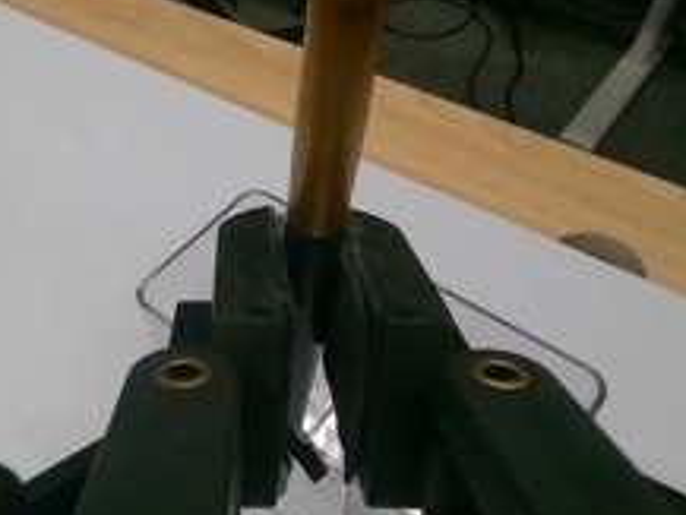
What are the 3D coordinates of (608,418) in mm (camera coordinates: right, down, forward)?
(110, 68, 307)

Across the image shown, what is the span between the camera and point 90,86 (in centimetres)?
43.8

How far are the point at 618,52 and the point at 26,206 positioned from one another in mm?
1624

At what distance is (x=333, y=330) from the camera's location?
100 mm

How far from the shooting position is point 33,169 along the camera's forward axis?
388 millimetres

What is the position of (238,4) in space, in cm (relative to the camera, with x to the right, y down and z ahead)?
(-26.6, -63.9, 170.9)

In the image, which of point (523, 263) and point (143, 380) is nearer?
point (143, 380)

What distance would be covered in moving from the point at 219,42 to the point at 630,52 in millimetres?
1376

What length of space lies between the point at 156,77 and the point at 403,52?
51.57 inches

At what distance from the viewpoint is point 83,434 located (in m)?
0.286

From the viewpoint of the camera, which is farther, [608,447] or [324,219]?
[324,219]

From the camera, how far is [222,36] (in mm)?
515

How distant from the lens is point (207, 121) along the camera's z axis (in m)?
0.421

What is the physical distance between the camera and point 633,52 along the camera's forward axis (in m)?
1.620

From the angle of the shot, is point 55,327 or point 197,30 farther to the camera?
point 197,30

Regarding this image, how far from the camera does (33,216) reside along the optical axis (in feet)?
1.193

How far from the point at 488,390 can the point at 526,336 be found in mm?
141

